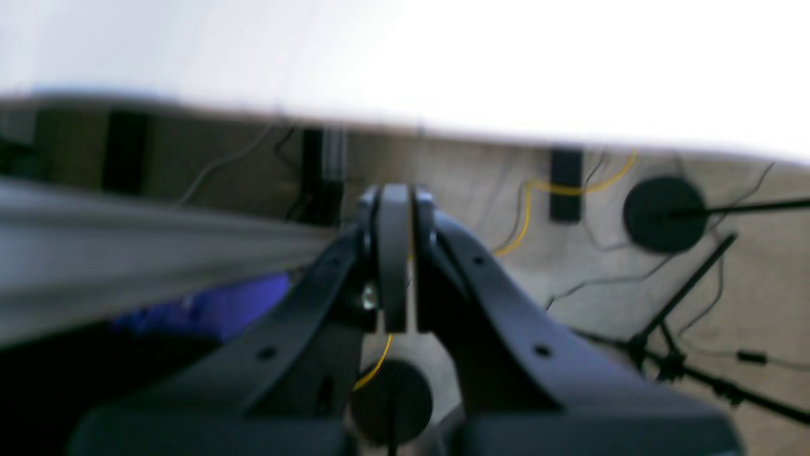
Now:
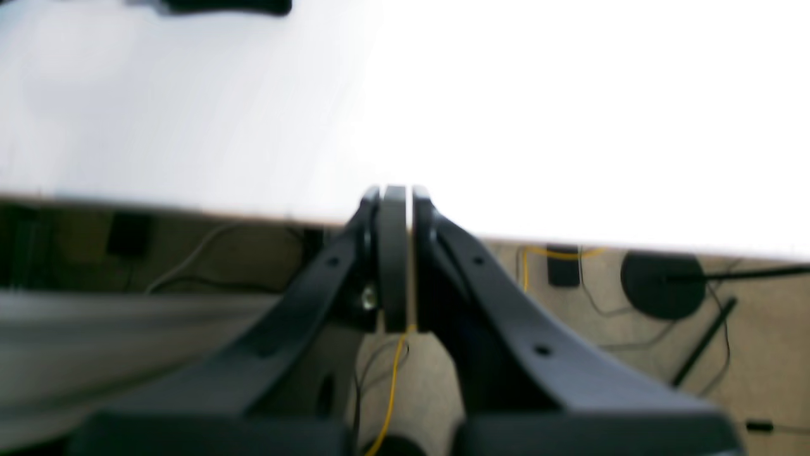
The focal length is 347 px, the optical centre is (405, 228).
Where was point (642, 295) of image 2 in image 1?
[642, 230]
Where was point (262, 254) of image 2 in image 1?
[260, 188]
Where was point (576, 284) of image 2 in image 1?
[577, 219]
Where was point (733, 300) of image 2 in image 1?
[733, 235]
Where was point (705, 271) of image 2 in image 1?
[709, 204]
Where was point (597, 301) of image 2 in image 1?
[597, 236]
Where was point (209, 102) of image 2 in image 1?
out of view
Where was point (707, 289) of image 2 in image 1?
[708, 224]
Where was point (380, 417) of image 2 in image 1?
[380, 345]
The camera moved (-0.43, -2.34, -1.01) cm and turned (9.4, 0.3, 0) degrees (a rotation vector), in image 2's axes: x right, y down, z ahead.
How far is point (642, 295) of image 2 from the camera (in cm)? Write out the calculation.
Match in image 1: (642, 230)
Lens distortion: small
Without the rotation = (642, 230) rotated by (-9.4, -0.3, 0) degrees = (643, 287)
Shift in y = 287 - 295 = -8 px, too small to triangulate
Estimated depth ≈ 96.0 cm
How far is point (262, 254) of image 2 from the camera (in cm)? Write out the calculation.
Match in image 1: (260, 188)
Lens distortion: small
Without the rotation = (260, 188) rotated by (-9.4, -0.3, 0) degrees = (259, 245)
Shift in y = 245 - 254 = -9 px, too small to triangulate
Estimated depth ≈ 95.7 cm
